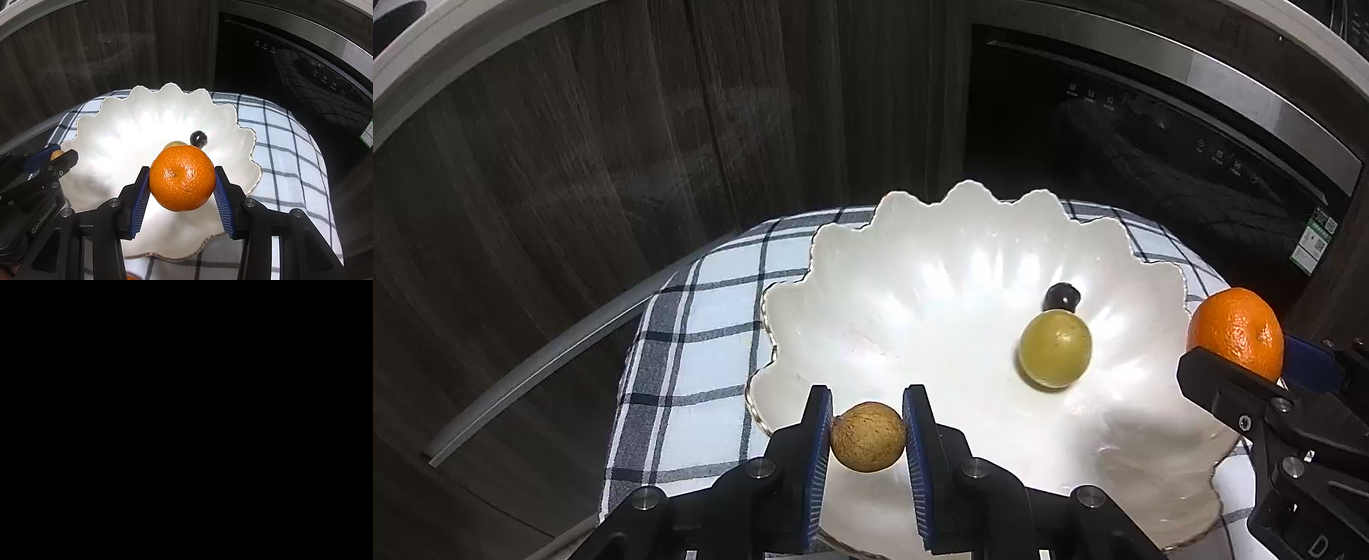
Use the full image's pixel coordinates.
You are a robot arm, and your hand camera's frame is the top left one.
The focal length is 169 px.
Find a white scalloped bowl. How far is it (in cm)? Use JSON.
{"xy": [123, 133], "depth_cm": 30.0}
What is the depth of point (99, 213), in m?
0.063
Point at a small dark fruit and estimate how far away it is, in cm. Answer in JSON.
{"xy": [198, 138], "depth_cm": 27.1}
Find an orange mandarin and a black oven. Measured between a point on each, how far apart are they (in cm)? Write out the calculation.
Orange mandarin: pixel (181, 178), depth ≈ 9.5 cm
Black oven: pixel (302, 67), depth ≈ 31.9 cm
Difference in the image plane ≈ 34.2 cm
Depth difference = 31.9 - 9.5 = 22.4 cm
Distance = √(difference in the image plane² + depth difference²) = √(34.2² + 22.4²) = 40.9 cm
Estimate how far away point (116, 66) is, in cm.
47.1
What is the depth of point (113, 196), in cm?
21.8
